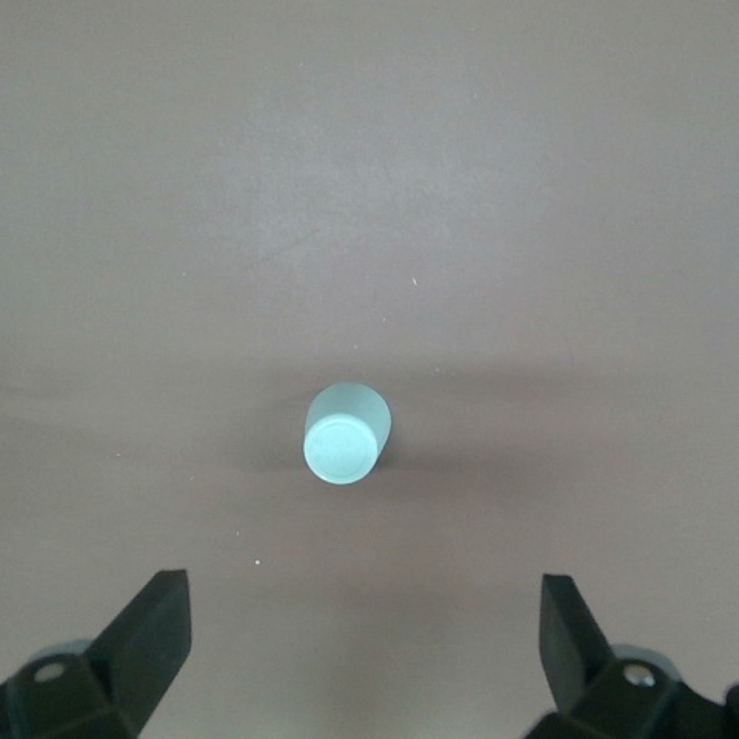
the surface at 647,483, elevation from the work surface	0 mm
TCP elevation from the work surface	371 mm
